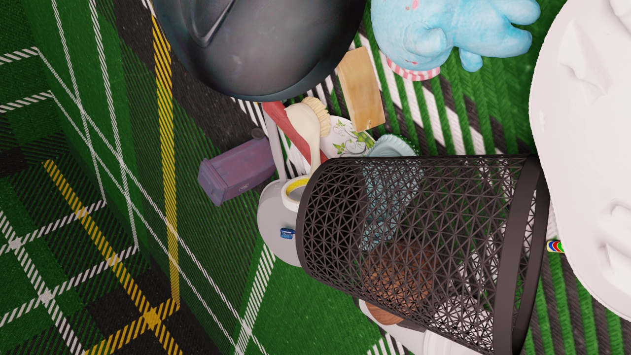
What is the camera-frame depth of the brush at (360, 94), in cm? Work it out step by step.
Edges: (349, 51), (372, 128)
Actual size across the line of sight ≈ 11.8 cm
Size in pixels = √((372 − 349)² + (128 − 51)²) = 80 px
Focal length ≈ 450 px
Depth = focal length × actual size ÷ size in pixels = 450 × 11.8 ÷ 80 = 66.4 cm
